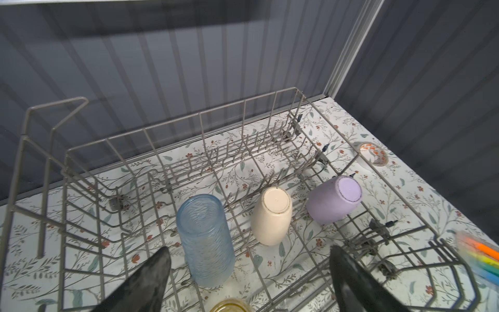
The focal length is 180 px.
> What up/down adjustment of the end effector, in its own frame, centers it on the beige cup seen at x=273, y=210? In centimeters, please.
11.3 centimeters down.
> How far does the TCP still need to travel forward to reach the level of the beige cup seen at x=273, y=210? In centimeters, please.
~15.4 centimeters.
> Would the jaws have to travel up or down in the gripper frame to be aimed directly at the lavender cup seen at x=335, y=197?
Down.
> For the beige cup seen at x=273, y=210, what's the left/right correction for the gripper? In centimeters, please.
4.0 centimeters to the right.
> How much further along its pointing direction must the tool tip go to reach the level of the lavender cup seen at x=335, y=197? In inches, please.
~7.5 inches.
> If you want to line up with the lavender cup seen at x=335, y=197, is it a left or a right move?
Right.
